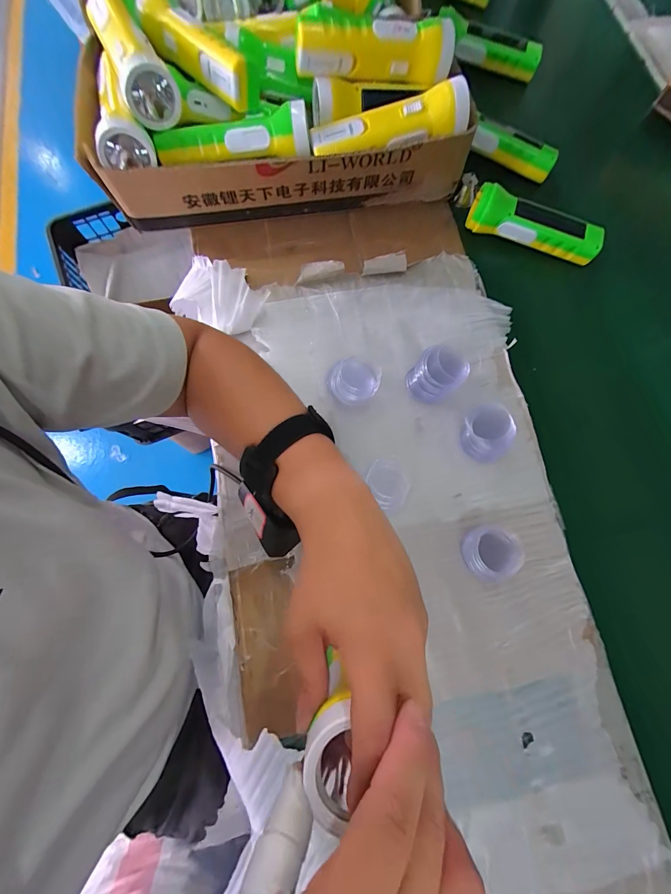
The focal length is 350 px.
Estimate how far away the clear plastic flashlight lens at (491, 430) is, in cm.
35.5
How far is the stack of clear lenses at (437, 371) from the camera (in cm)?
36.2
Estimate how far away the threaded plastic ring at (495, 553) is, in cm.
33.3
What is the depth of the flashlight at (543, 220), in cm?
42.3
